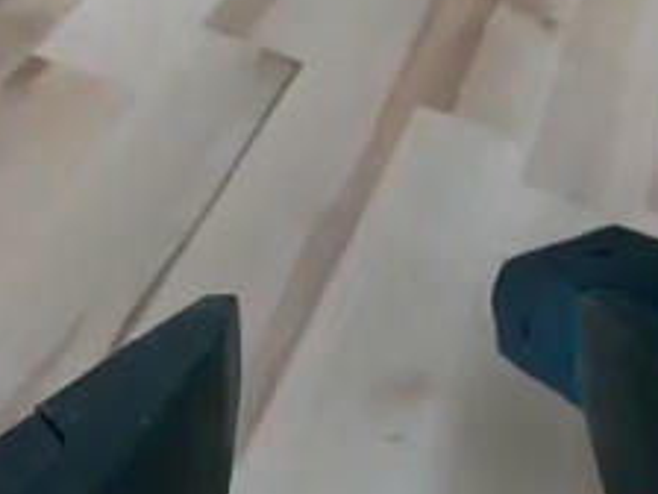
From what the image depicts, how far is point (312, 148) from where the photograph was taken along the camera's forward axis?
0.321m

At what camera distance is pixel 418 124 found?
334 millimetres

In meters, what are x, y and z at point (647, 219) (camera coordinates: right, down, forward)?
(0.108, -0.010, 0.321)

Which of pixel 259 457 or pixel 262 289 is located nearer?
pixel 259 457

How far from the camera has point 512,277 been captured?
0.810 ft

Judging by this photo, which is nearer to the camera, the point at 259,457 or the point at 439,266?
the point at 259,457

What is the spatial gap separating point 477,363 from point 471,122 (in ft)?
0.328

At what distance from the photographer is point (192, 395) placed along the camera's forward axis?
82 mm

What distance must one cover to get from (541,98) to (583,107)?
0.016m

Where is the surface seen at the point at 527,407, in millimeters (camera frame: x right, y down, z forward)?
(55, 44, 270)

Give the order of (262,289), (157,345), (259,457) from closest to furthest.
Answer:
(157,345) < (259,457) < (262,289)

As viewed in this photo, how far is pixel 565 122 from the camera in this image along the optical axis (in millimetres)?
346

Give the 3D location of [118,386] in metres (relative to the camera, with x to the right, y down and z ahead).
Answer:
(-0.018, 0.011, 0.081)

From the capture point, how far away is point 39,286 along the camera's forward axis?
0.272m

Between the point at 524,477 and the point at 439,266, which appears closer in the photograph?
the point at 524,477

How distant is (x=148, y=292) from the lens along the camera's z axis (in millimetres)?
276

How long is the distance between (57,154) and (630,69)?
0.723 ft

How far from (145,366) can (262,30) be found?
285mm

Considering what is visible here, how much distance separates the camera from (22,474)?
0.066 metres

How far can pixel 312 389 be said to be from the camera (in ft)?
0.866

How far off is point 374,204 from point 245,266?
0.049m

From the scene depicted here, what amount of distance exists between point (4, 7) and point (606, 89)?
22.8 centimetres

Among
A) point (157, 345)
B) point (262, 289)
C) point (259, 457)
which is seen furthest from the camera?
point (262, 289)
